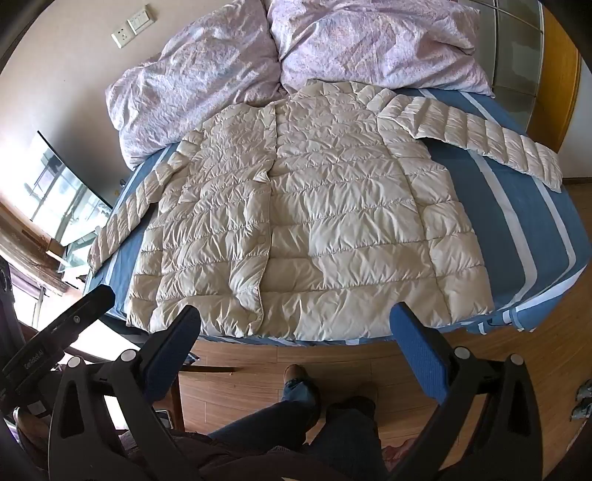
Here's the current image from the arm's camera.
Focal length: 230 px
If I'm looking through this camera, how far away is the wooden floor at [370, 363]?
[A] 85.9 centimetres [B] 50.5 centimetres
A
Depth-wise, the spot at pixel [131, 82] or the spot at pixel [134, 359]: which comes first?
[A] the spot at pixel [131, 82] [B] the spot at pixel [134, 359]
B
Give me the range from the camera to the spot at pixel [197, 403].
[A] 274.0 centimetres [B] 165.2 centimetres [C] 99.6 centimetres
C
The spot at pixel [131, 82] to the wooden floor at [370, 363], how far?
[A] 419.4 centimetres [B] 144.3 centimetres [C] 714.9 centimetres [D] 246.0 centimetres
B
